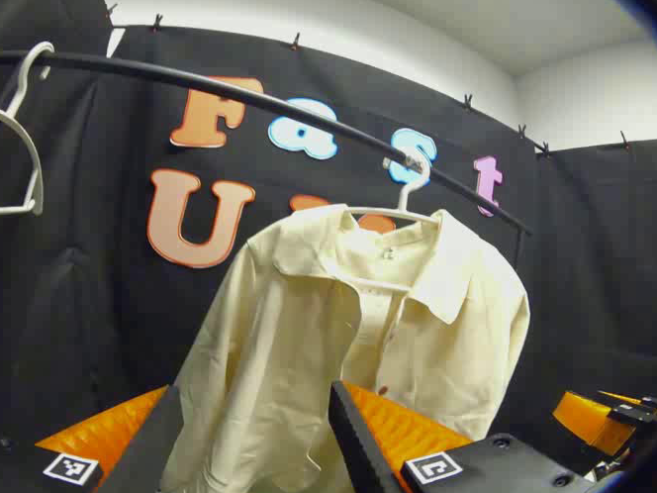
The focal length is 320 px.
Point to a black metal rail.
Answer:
[258,101]

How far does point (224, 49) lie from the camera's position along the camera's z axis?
0.886 meters

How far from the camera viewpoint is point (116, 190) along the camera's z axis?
83.0 cm

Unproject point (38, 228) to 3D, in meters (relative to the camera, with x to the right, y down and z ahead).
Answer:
(-0.767, -0.057, 0.581)

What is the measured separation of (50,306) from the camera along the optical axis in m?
0.641

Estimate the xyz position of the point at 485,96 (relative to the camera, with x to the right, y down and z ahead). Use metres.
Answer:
(0.861, -0.840, 1.313)

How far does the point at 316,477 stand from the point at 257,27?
1510 millimetres

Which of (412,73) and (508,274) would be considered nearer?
(508,274)

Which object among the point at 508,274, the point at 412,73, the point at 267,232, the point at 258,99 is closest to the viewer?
the point at 258,99

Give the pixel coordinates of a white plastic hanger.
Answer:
(402, 209)

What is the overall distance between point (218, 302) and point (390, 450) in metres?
0.351

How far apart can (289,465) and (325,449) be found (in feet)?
0.263

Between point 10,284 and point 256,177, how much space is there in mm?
793

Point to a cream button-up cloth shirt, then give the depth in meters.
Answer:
[355,350], 0.359 meters

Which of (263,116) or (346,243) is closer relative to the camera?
(346,243)

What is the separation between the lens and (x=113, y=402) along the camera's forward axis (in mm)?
859

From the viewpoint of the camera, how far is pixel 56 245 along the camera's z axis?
67.5cm

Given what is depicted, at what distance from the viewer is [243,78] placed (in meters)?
0.905

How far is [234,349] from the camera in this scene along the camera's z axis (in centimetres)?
37.7

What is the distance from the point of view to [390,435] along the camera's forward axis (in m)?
0.097
